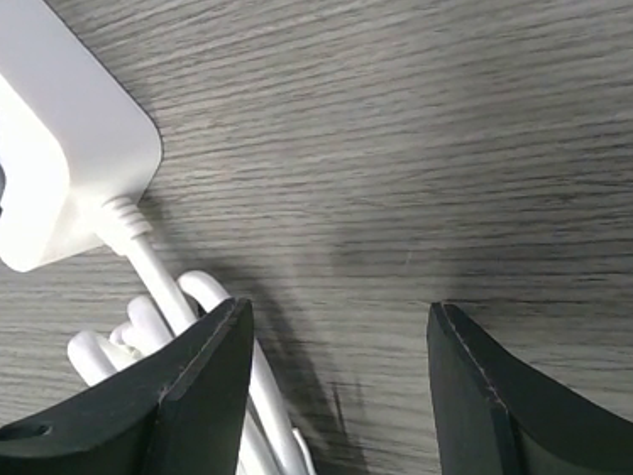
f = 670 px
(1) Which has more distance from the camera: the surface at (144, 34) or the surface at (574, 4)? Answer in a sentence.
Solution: As for the surface at (574, 4) and the surface at (144, 34), the farther away is the surface at (144, 34).
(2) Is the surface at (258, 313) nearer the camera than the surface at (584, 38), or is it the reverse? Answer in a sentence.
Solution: Of the surface at (258, 313) and the surface at (584, 38), the lower depth value goes to the surface at (584, 38).
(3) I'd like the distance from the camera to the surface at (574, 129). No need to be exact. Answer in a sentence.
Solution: The distance from the camera to the surface at (574, 129) is 123 millimeters.
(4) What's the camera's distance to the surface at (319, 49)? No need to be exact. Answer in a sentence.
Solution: The surface at (319, 49) appears at a camera distance of 148 millimeters.
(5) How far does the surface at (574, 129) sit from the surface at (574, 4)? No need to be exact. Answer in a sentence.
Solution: The surface at (574, 129) lies at a distance from the surface at (574, 4) of about 23 millimeters.
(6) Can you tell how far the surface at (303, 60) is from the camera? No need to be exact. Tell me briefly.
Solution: The surface at (303, 60) is at a depth of 151 millimeters.
